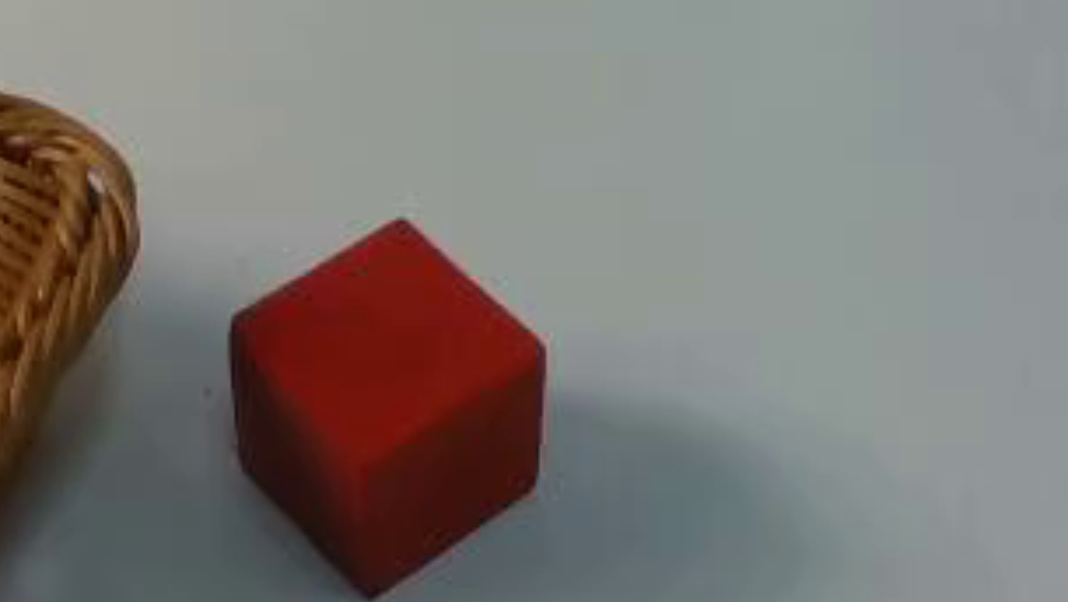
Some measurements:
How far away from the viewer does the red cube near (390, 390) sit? Roughly 0.443 meters
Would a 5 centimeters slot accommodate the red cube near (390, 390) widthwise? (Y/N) N
